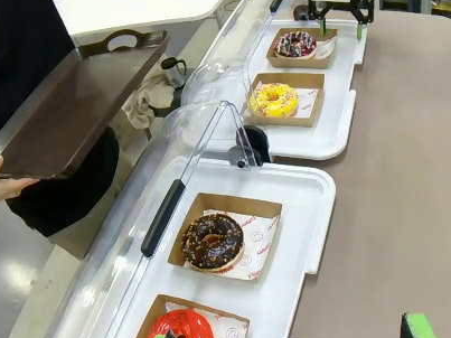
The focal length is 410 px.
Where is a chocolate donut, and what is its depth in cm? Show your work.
Position in the image: (213, 241)
Edges: (191, 264), (234, 221)
Size in pixels = √((234 − 191)² + (264 − 221)²) = 61 px
Real size ≈ 8.9 cm
Depth = focal length × real size / size in pixels = 410 × 8.9 / 61 = 59.8 cm
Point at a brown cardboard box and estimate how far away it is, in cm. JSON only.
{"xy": [278, 62], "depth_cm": 83.0}
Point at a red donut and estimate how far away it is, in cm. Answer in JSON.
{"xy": [188, 325], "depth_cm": 50.9}
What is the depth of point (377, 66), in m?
0.799
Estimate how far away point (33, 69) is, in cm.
60.8
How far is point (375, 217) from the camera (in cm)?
59.1
